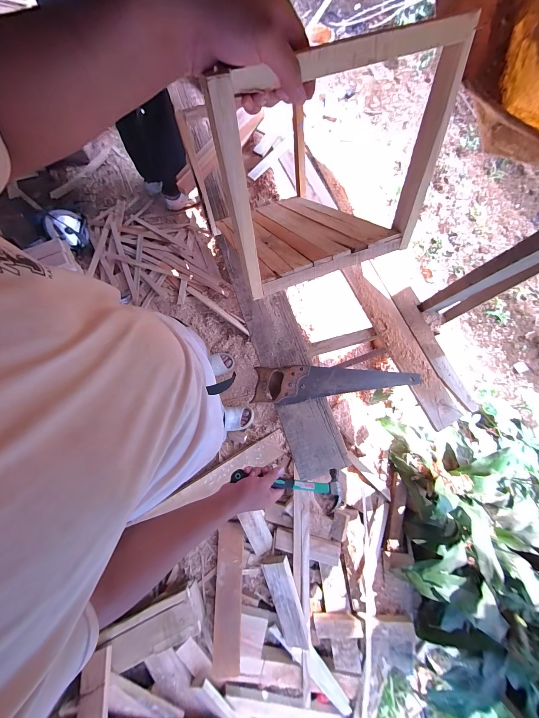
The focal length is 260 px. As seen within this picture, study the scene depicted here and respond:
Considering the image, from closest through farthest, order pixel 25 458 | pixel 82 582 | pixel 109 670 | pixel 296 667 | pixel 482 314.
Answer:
1. pixel 25 458
2. pixel 82 582
3. pixel 109 670
4. pixel 296 667
5. pixel 482 314

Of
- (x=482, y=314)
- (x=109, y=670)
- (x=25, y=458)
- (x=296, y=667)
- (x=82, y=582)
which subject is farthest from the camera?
(x=482, y=314)

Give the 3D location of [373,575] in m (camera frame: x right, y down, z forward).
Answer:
(0.441, 0.921, 1.123)

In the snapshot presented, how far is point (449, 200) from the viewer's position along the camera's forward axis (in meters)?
2.042

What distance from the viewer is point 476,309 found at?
2.059 meters

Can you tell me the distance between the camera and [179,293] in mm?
1520

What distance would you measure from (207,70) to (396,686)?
8.709ft

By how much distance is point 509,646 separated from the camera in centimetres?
91.2

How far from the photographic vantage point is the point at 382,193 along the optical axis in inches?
85.79

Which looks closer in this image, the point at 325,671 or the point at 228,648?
the point at 228,648

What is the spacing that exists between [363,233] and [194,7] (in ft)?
1.346

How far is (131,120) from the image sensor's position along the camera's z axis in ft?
4.466

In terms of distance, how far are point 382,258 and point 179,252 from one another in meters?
1.683

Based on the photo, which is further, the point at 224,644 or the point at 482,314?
the point at 482,314

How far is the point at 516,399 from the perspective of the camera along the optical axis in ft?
6.408

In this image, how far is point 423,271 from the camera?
2159mm

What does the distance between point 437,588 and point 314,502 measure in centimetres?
51.3

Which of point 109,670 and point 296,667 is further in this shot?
point 296,667

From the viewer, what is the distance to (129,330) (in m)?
0.321

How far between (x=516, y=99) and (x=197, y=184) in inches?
28.65

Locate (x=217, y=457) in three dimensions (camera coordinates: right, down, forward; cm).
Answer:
(-26.5, 50.2, 134.2)

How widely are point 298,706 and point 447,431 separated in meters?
1.498

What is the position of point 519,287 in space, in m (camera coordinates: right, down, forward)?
(1.847, -0.527, 1.950)
